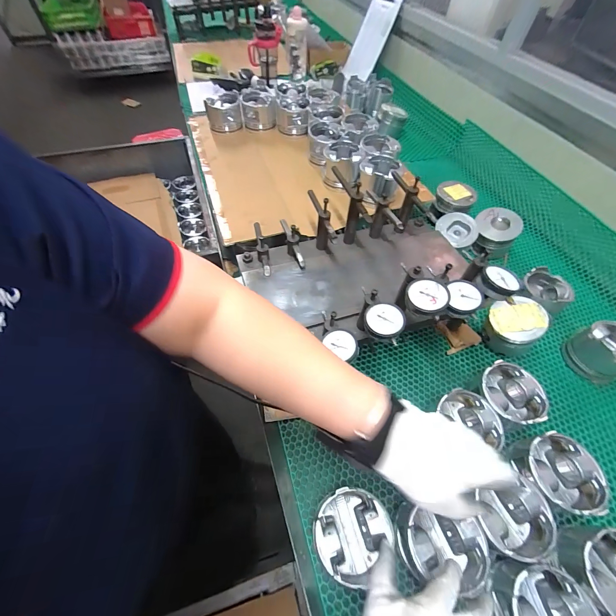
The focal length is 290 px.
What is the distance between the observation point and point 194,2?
1.830m

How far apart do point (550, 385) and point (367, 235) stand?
49.3cm

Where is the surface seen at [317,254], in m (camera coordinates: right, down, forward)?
(0.019, -0.111, 0.593)

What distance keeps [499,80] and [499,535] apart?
1172 mm

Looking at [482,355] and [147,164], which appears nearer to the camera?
[482,355]

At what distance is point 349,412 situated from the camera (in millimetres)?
263

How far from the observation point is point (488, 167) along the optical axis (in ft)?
3.208

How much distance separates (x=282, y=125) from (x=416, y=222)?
56.7cm

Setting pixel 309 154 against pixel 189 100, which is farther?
pixel 189 100

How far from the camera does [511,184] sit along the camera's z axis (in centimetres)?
92.0

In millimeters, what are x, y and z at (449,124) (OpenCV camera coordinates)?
(532, -689, 1083)

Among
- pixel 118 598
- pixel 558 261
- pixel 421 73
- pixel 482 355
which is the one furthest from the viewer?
pixel 421 73

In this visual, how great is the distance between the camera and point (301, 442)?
0.501 m

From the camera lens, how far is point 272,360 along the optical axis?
0.264 m

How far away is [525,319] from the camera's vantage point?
54.7 centimetres

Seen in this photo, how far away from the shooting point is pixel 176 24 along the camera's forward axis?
1.977m

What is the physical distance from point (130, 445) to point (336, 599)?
1.241 feet

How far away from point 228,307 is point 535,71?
1.074m

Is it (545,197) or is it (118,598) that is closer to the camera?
(118,598)

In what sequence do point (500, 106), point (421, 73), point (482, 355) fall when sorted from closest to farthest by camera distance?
1. point (482, 355)
2. point (500, 106)
3. point (421, 73)

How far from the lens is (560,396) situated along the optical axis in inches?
23.29

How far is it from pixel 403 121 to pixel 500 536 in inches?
49.57

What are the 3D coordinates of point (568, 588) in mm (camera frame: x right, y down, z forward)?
(322, 347, 356)
